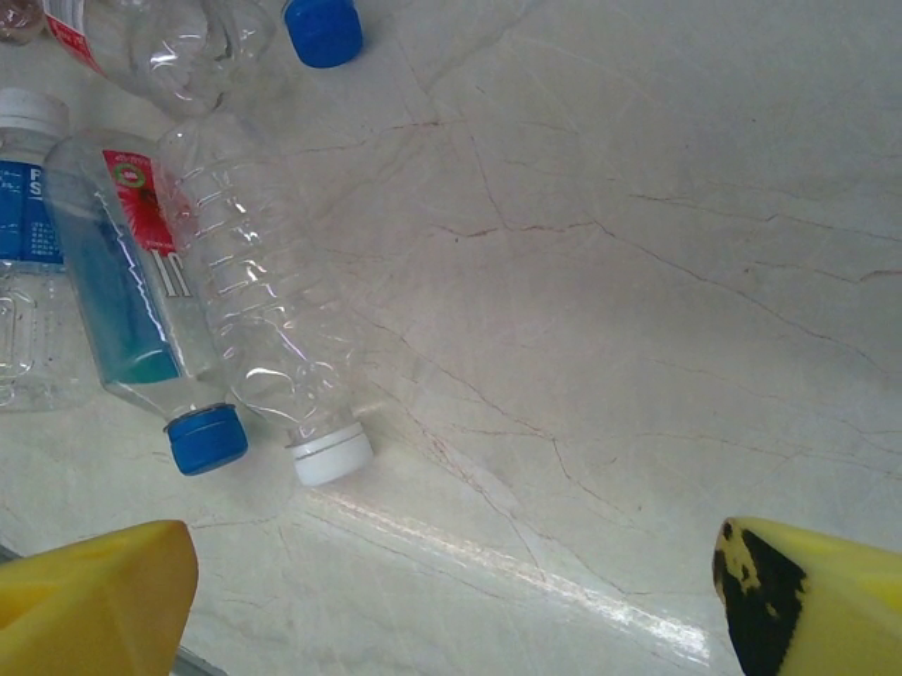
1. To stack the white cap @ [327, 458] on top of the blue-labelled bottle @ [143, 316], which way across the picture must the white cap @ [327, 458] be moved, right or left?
Left
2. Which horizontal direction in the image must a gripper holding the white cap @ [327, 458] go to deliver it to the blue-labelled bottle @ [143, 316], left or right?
Left
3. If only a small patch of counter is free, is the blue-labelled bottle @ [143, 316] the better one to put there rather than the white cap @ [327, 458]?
No
